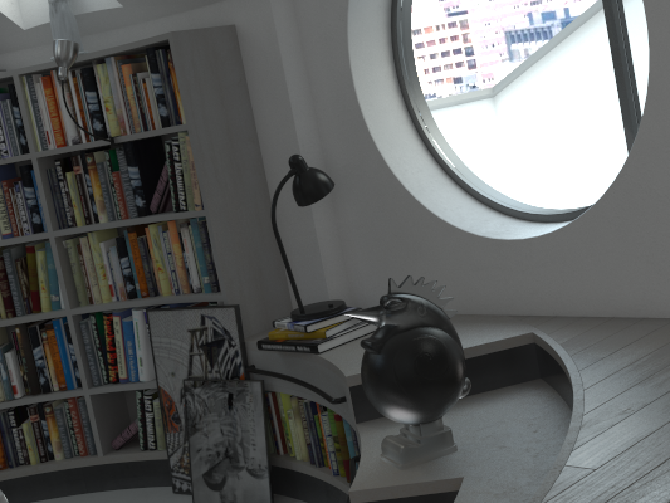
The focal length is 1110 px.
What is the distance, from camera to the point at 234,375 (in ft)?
16.2

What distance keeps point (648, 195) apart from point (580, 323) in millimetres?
543

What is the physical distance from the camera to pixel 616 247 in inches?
153

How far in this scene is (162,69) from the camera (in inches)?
192

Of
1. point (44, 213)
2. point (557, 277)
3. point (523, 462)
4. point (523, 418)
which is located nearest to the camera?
point (523, 462)

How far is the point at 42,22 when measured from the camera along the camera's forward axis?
5.41 m

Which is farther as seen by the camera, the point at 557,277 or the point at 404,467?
the point at 557,277

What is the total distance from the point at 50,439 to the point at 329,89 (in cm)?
225

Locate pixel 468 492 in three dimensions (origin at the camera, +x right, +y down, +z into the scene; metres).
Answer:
(0.37, 0.66, 3.09)

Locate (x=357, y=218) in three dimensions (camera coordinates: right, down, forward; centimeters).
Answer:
(10, -15, 488)

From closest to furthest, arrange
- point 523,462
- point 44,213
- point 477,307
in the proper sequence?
point 523,462 → point 477,307 → point 44,213

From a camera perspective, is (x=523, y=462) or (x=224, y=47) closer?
(x=523, y=462)

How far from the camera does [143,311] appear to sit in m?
5.28

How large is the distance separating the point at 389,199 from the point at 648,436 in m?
2.17

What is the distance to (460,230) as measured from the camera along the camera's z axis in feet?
14.5

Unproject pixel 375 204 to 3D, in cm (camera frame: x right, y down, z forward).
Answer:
(17, -20, 477)

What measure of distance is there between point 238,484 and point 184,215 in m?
1.19

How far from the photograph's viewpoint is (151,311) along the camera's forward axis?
520 cm

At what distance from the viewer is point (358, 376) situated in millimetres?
3932

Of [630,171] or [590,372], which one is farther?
[630,171]

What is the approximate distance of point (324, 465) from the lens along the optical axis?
467 cm

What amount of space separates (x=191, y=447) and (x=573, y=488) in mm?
2848

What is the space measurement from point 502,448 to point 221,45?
2378 millimetres
